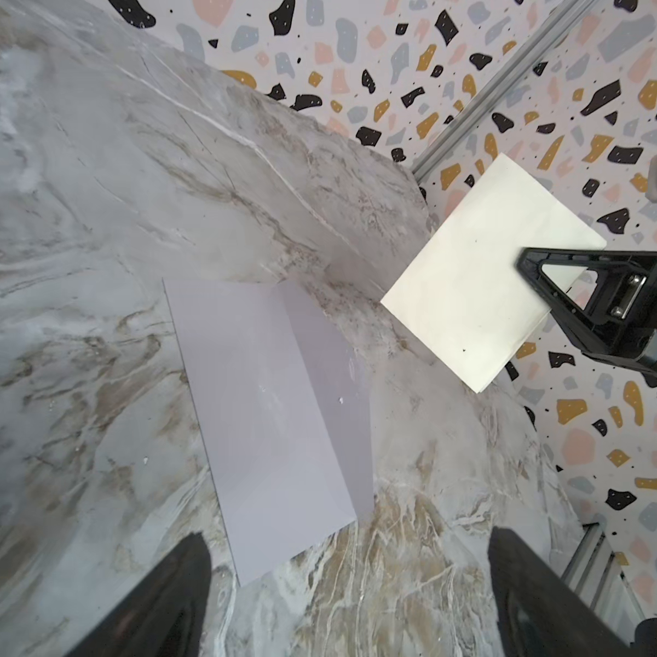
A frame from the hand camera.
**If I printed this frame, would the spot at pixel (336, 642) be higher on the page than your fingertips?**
no

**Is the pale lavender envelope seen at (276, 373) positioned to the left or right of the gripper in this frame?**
left

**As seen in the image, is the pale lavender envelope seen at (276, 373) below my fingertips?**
no

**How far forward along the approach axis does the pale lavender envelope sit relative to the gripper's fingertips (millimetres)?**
220 mm

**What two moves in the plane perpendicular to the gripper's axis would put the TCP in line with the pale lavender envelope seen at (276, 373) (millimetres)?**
62 mm to the left / 78 mm down

